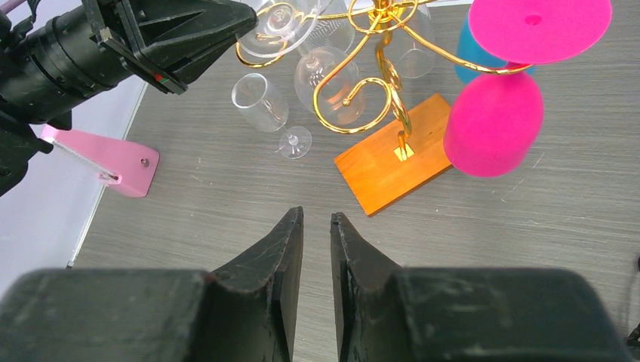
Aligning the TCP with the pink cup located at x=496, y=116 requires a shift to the right.
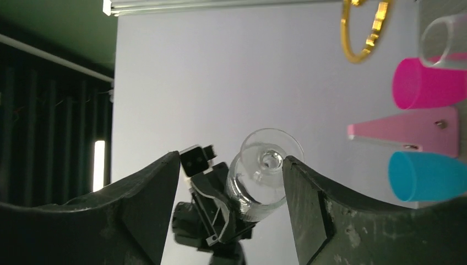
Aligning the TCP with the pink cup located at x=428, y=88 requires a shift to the right.
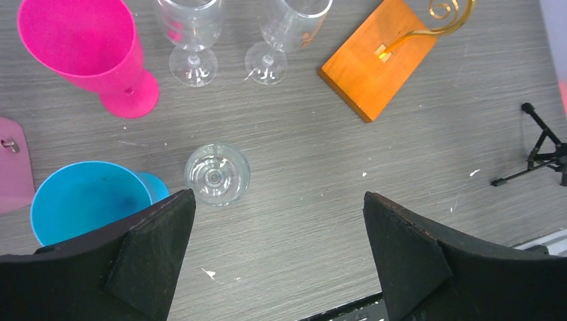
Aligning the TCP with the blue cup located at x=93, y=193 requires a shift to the left.
